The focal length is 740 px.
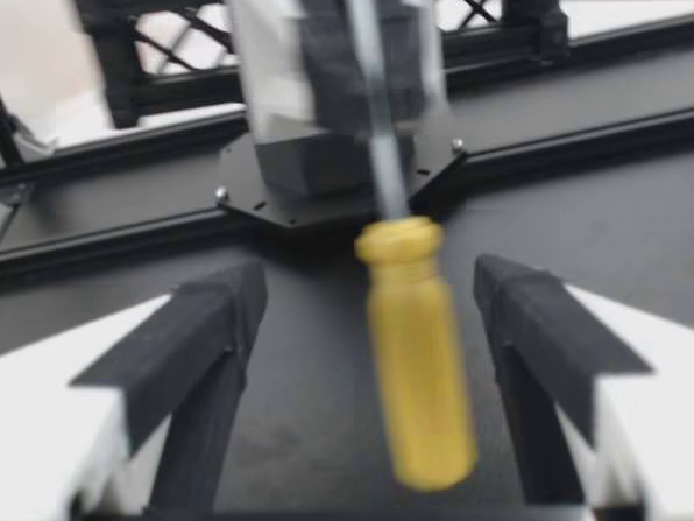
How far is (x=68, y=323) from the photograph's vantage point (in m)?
0.542

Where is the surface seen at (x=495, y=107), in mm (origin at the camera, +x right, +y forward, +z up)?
(139, 696, 143)

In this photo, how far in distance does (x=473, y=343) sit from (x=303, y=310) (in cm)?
12.0

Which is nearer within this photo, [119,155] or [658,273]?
[658,273]

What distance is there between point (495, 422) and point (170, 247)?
0.316 m

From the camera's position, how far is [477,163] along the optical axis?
1.955ft

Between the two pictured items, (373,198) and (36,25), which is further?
(36,25)

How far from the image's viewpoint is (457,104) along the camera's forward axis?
71.6 cm

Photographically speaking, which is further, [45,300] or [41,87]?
[41,87]

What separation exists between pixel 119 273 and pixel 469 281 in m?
0.274

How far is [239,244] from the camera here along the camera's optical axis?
585 mm

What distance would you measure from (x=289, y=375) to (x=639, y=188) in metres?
0.298

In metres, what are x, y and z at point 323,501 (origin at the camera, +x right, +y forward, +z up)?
(-0.012, 0.373, -0.122)

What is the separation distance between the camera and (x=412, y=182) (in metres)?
0.567

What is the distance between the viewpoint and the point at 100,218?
0.657 m

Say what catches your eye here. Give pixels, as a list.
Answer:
- handle (415, 351)

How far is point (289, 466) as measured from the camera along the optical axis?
0.396m

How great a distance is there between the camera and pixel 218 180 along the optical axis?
610mm
